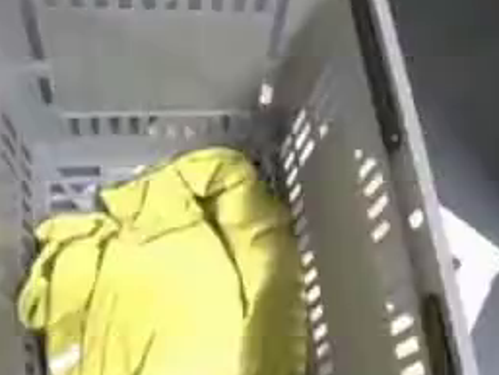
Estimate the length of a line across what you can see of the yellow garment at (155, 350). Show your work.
Physical span: about 20.8 cm
Edge pixels: (50, 366), (304, 328)
Span in pixels = sqrt((304 - 50)^2 + (366 - 328)^2) = 257 px
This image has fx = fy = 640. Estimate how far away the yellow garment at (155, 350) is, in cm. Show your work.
Distance from the camera = focal length * physical span / span in pixels = 640 * 20.8 / 257 = 51.8 cm
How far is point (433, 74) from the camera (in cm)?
75.9
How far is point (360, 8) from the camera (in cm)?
46.3
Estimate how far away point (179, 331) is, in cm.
51.8
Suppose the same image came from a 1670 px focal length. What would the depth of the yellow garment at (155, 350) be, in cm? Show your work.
Distance from the camera = focal length * physical span / span in pixels = 1670 * 20.8 / 257 = 135.2 cm
